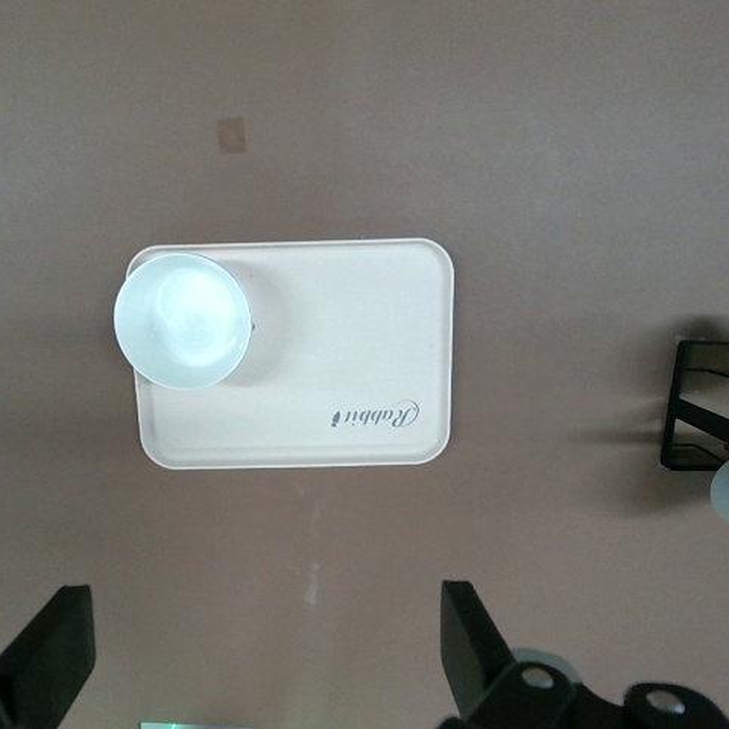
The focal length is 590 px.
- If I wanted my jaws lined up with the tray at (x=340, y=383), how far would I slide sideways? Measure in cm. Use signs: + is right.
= 4.3
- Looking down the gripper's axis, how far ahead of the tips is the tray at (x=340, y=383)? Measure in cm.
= 41.5
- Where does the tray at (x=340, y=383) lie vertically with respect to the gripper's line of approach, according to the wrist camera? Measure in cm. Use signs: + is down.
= -1.4
